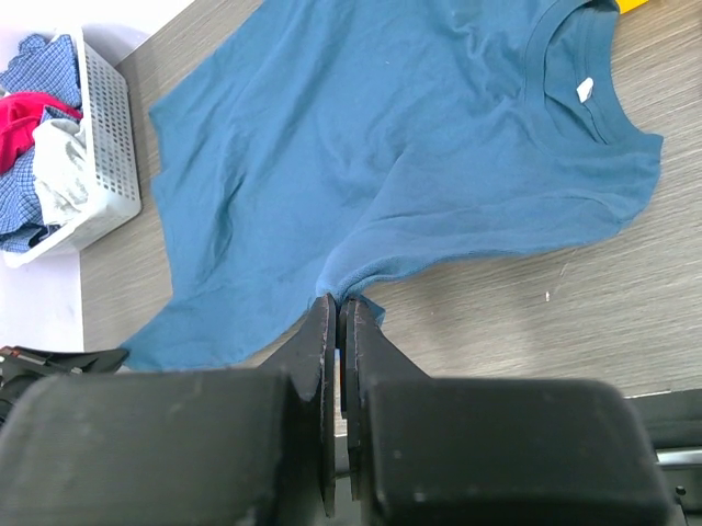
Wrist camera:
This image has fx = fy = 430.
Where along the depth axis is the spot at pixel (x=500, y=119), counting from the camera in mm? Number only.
414

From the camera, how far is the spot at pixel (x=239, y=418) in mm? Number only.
38

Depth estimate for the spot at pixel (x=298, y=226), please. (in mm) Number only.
531

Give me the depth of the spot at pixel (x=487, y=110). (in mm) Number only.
423

